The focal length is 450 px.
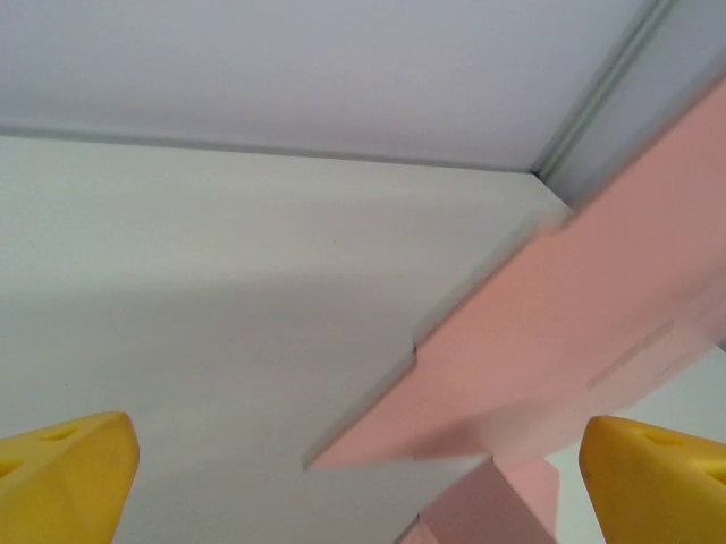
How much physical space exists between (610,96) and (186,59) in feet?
2.278

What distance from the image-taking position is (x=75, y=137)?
487 mm

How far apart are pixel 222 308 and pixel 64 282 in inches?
4.72

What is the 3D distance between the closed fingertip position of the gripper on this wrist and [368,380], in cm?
28.4

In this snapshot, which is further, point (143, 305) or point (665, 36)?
point (665, 36)

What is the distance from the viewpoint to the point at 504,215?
2.212 feet

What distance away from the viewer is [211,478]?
276mm

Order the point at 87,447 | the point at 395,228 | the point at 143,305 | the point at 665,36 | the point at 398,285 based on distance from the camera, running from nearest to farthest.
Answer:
1. the point at 87,447
2. the point at 143,305
3. the point at 398,285
4. the point at 395,228
5. the point at 665,36

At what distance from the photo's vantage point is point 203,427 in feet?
0.975

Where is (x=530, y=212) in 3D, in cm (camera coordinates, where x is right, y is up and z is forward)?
(27.7, 9.6, 71.7)

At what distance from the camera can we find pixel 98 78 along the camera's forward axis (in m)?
0.475

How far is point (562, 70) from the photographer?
0.741 metres

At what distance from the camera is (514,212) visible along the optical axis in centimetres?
69.5

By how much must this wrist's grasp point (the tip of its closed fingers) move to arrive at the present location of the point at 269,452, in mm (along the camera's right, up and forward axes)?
(-62, -88, 207)

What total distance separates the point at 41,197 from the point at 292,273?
0.231 metres

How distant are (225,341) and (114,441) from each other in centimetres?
27.2

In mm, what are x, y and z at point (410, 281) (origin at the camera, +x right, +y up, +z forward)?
(56, -10, 483)

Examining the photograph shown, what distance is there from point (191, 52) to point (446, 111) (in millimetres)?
392

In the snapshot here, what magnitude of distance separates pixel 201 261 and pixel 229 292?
1.73 inches

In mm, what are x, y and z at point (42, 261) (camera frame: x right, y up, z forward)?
(-249, 9, 346)

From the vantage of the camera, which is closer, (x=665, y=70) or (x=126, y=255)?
(x=126, y=255)

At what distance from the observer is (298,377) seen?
350 mm

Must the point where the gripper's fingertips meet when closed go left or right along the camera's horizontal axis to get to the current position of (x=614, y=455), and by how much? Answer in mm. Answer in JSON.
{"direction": "right", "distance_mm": 47}

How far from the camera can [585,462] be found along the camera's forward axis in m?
0.094

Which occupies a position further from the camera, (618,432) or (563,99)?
(563,99)

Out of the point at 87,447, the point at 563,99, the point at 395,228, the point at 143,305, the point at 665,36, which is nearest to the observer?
the point at 87,447

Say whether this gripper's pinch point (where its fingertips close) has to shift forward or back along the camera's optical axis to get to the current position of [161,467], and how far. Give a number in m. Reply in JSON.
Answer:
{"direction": "forward", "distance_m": 0.178}
